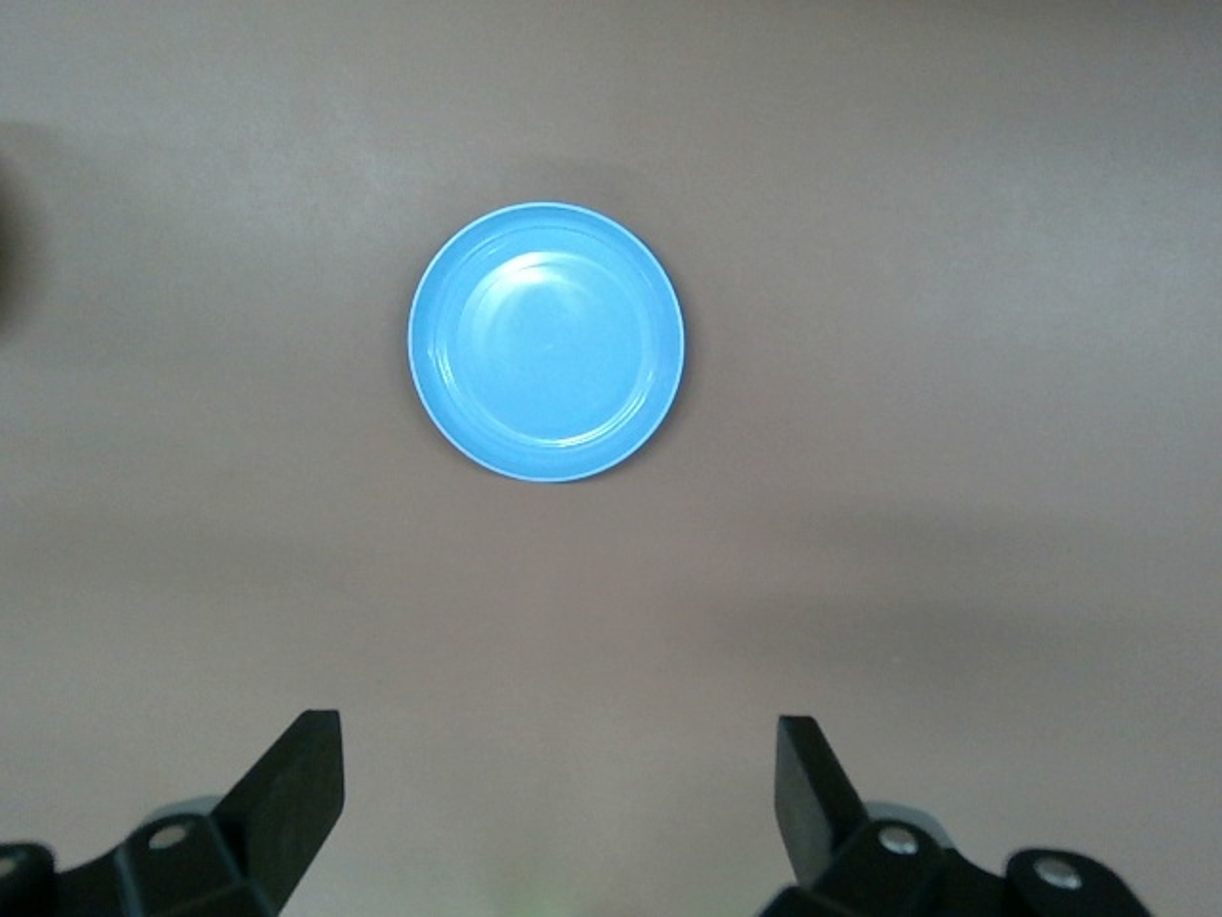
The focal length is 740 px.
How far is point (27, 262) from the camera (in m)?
0.554
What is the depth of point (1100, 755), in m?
0.607
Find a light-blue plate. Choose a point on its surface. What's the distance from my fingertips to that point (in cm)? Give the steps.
Where the fingertips would meet: pixel (567, 730), depth ≈ 16.4 cm
Light-blue plate: pixel (545, 325), depth ≈ 54.5 cm
Forward = object depth - fingertip depth = 54.5 - 16.4 = 38.1 cm
Right of the fingertips ≈ -4.1 cm
Down from the fingertips ≈ -16.0 cm
Distance = sqrt(forward^2 + right^2 + down^2) = sqrt(38.1^2 + (-4.1)^2 + (-16.0)^2) = 41.5 cm
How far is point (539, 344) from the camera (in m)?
0.547
